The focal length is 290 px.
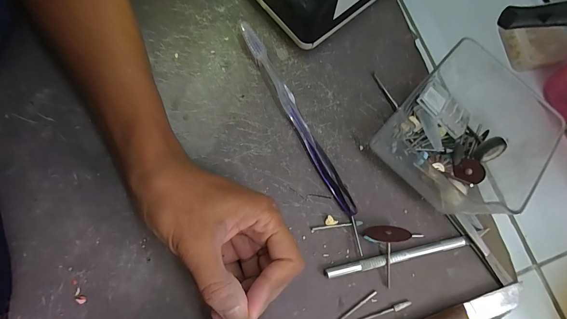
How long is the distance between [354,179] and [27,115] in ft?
0.947

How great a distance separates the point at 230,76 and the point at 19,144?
189mm

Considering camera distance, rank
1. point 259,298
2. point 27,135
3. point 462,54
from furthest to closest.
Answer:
point 27,135, point 462,54, point 259,298

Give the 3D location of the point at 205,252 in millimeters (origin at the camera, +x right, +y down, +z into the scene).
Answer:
(-45, 54, 171)

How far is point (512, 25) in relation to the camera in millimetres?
212

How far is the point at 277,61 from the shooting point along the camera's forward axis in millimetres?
272

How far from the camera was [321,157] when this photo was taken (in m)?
0.248

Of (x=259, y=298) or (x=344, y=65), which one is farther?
(x=344, y=65)

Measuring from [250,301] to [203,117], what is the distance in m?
0.156

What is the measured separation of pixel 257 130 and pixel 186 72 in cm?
8.6

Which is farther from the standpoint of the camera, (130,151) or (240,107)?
(240,107)

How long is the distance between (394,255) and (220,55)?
0.753ft

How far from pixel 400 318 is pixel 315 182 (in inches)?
4.98

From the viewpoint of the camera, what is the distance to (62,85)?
0.259 meters

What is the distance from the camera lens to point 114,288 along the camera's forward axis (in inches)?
9.17

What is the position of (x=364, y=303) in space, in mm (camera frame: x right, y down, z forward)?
(65, 115, 235)

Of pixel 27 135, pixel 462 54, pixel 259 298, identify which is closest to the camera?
pixel 259 298

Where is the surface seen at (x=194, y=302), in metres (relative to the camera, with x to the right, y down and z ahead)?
(-0.070, 0.113, 0.232)

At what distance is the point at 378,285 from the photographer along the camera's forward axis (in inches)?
9.34

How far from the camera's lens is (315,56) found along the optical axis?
0.888 feet

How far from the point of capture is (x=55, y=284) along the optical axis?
22.7 cm

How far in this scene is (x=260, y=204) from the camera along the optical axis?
0.202 m

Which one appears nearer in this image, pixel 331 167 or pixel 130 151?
pixel 130 151
